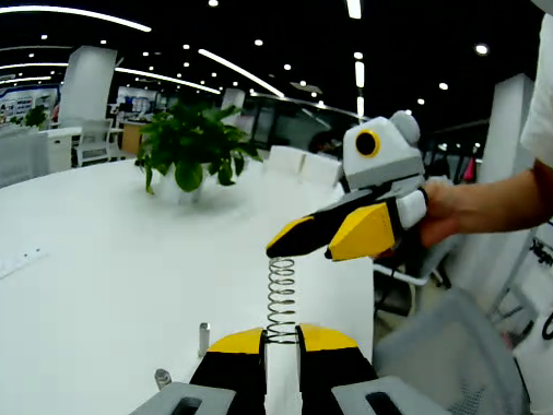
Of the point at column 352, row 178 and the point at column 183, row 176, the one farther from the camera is the point at column 183, row 176.
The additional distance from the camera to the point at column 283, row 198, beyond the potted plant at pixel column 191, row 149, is 39.3 cm.
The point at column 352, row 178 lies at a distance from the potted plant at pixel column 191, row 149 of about 44.5 cm.
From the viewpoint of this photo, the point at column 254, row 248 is 51.9 cm away.
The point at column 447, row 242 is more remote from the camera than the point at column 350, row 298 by 43.2 cm.
